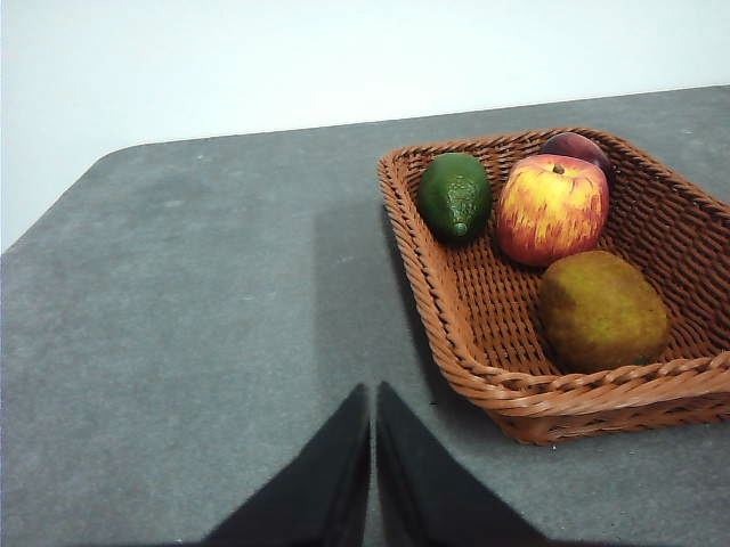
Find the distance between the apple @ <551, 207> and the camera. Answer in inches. About 12.4 in.
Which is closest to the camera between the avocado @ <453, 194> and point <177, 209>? The avocado @ <453, 194> is closer.
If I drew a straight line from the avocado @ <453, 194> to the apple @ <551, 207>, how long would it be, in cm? It comes to 7.3 cm.
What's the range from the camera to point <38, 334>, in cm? Roughly 35.3 cm.
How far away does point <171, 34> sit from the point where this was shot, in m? About 0.627 m from the camera.
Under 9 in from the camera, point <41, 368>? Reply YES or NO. NO
